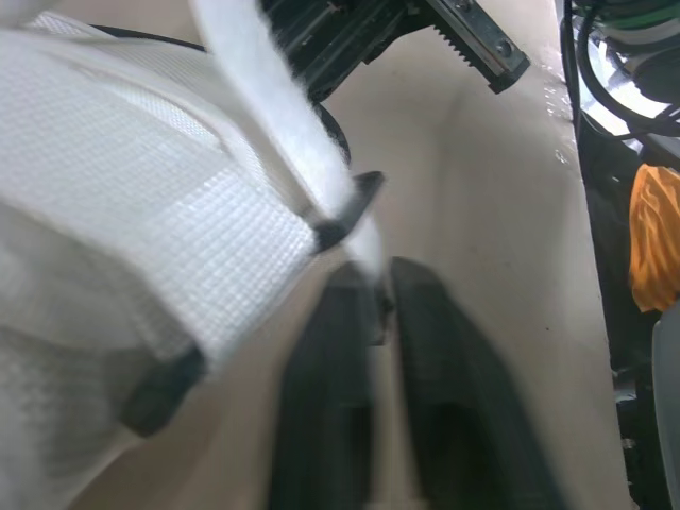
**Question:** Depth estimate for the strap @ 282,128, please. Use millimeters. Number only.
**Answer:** 87

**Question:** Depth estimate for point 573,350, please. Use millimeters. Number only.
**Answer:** 177

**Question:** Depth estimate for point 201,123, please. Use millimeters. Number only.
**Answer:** 84

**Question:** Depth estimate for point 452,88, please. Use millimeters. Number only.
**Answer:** 255

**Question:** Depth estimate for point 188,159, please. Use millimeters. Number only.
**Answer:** 75

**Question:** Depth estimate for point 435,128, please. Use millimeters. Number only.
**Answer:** 222

